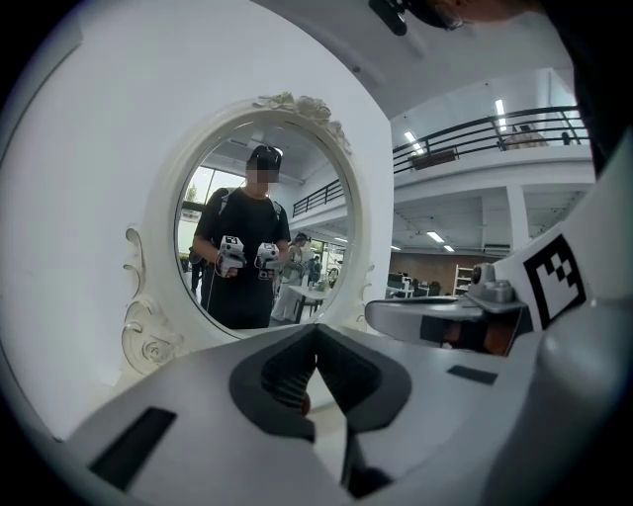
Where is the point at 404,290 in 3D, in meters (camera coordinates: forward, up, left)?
(4.705, -1.338, -3.115)

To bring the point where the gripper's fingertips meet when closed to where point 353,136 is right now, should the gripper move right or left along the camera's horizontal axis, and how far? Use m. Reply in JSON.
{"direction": "right", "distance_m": 0.127}

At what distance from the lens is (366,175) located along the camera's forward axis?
18.76 inches

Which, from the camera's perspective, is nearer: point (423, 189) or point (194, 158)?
point (194, 158)

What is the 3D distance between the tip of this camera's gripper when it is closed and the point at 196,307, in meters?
0.278

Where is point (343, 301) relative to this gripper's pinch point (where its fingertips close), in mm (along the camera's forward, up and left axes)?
(301, -90, -73)

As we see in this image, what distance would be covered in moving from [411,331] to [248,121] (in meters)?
0.457

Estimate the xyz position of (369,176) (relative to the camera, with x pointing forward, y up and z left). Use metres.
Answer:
(0.492, 0.278, -0.197)

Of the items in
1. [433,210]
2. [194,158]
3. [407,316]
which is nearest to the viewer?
[407,316]

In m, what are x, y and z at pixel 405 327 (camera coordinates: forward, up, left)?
(0.102, -0.061, -0.072)

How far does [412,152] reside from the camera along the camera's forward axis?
245.6 cm

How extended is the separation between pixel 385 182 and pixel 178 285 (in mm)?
764

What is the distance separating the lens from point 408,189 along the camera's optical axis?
2.319m

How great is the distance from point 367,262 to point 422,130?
17.694ft

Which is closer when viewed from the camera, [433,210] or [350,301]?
[350,301]

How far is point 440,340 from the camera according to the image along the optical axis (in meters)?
0.077

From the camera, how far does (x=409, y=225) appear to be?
3.846 m

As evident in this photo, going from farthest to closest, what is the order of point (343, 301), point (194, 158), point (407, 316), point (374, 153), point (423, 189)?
point (423, 189) → point (374, 153) → point (343, 301) → point (194, 158) → point (407, 316)

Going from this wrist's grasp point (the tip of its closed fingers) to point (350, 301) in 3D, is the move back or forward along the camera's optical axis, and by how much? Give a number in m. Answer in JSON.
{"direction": "forward", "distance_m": 0.314}

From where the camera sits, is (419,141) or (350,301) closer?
(350,301)

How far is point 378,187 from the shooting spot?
535 millimetres

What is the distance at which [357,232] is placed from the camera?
0.440 m

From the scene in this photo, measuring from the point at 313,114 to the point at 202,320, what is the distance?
56.0cm

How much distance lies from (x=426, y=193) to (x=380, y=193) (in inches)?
92.20

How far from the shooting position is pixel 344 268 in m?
0.445

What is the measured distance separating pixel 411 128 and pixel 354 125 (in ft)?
16.343

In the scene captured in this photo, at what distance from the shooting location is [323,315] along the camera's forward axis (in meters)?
0.400
